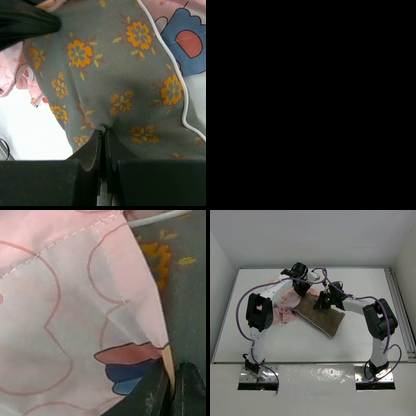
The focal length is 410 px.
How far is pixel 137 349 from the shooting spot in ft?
0.580

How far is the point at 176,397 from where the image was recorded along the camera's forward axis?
0.107m

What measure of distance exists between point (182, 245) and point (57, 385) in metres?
0.087

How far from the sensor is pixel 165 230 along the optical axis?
17.1cm

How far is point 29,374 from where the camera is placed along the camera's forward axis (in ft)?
0.651

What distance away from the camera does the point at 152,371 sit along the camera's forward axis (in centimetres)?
13.2

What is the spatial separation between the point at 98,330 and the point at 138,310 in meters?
0.022

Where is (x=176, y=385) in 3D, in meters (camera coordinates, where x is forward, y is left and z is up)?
(0.119, -0.022, -0.021)

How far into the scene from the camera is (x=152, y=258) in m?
0.169

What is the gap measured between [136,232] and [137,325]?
0.129 feet

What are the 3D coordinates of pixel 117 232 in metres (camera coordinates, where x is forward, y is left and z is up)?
(0.172, -0.006, 0.033)

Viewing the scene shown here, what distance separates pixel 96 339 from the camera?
18.3 cm

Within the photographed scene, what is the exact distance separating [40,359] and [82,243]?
57 millimetres

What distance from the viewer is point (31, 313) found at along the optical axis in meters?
0.189

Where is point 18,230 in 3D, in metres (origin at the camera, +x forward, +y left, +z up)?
(0.188, 0.035, 0.035)

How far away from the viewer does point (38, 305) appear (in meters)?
0.188
